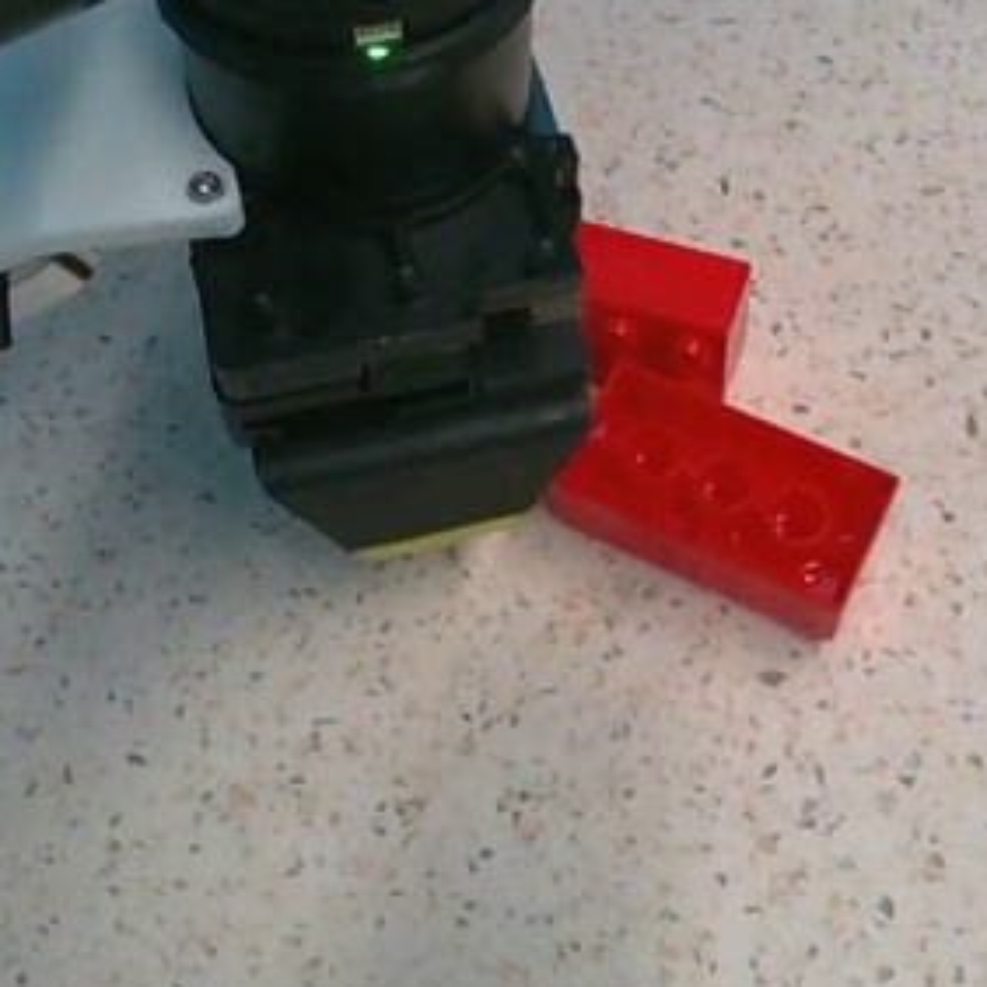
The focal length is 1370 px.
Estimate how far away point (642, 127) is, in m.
0.35
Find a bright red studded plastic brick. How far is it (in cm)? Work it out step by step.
Location: (705, 491)
Opposite edges: (688, 575), (758, 422)
Apparent span = √((758 − 688)² + (575 − 422)²) = 168 px
Physical span ≈ 3.4 cm
Depth = focal length × physical span ÷ apparent span = 1370 × 3.4 ÷ 168 = 27.7 cm
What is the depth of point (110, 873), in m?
0.27
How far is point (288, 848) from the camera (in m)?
0.27
